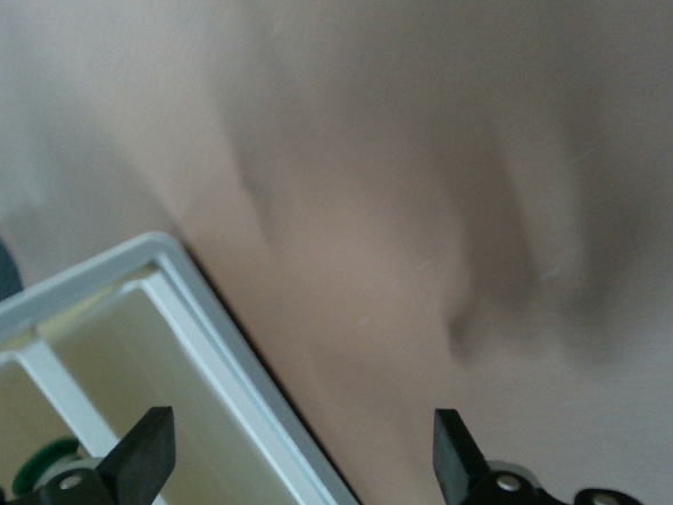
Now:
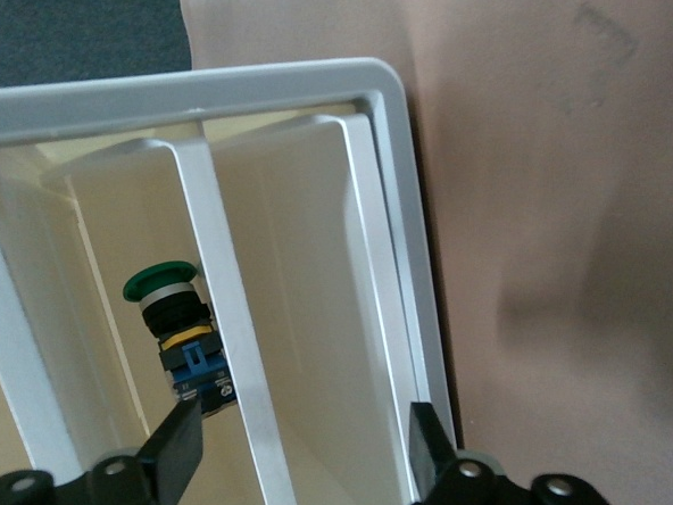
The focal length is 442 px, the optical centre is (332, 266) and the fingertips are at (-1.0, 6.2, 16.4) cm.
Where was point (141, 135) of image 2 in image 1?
out of view
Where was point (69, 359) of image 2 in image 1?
out of view
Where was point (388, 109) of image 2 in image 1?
[173, 261]
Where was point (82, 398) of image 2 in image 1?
out of view
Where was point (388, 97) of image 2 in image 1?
[170, 253]
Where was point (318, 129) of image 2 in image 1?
[127, 295]
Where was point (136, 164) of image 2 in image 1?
out of view
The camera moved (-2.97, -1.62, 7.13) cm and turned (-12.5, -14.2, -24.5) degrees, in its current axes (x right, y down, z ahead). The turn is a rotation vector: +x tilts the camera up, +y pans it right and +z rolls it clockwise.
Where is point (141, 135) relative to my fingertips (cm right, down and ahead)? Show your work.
Same point in image 1: out of view, so can't triangulate
Depth by eye ≈ 14.7 cm
Right of the camera = (x - centre x) * depth / focal length = (141 - 332) * 14.7 / 442 = -6.4 cm
Down from the camera = (y - centre y) * depth / focal length = (135 - 266) * 14.7 / 442 = -4.4 cm
From the fingertips = (right, down, depth) - fingertips = (-6.4, -4.4, 14.7) - (-1.0, 6.2, 16.4) = (-5.4, -10.6, -1.7) cm
Between the fingers? no
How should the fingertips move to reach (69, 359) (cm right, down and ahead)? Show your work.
Same point in image 1: out of view, so can't triangulate
Depth by eye ≈ 17.3 cm
Right of the camera = (x - centre x) * depth / focal length = (69 - 332) * 17.3 / 442 = -10.3 cm
Down from the camera = (y - centre y) * depth / focal length = (359 - 266) * 17.3 / 442 = 3.6 cm
From the fingertips = (right, down, depth) - fingertips = (-10.3, 3.6, 17.3) - (-1.0, 6.2, 16.4) = (-9.3, -2.6, 0.9) cm
Between the fingers? no
